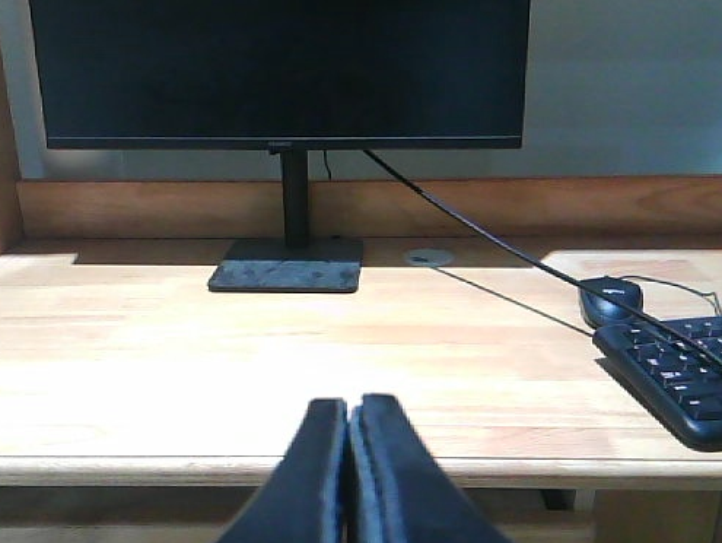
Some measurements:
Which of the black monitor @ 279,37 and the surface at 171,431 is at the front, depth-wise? Looking at the black monitor @ 279,37 and the surface at 171,431, what sits nearer the lens is the surface at 171,431.
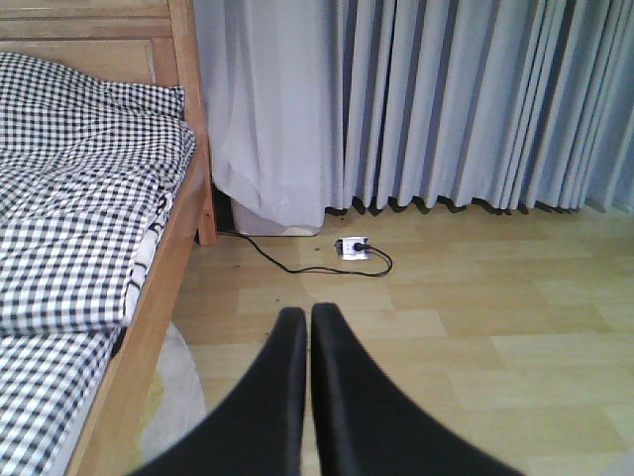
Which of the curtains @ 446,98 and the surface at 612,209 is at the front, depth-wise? Looking at the curtains @ 446,98 and the surface at 612,209, what sits nearer the lens is the curtains @ 446,98.
